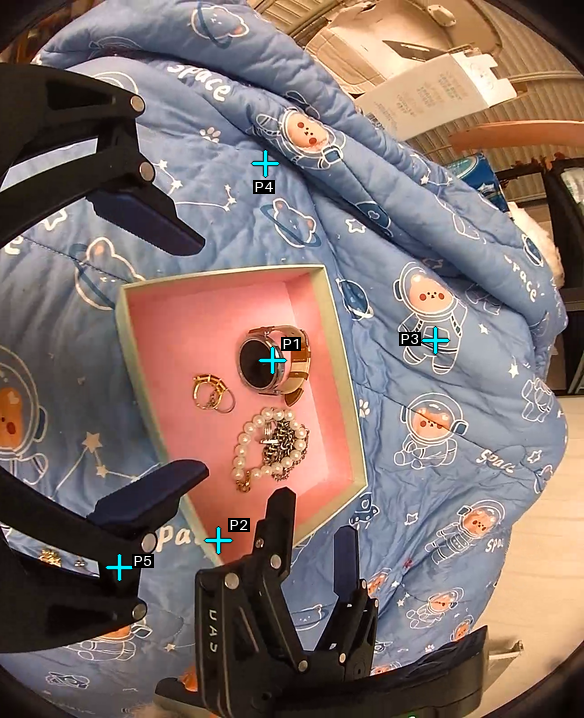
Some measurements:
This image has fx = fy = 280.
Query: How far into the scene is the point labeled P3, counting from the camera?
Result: About 9.5 inches.
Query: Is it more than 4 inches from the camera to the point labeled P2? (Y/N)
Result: Y.
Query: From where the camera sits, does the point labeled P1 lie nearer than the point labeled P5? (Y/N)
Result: N.
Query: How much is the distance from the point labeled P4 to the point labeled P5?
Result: About 11.7 inches.
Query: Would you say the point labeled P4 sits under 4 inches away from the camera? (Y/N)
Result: N.
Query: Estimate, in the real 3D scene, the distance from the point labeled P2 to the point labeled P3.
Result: About 10.6 inches.
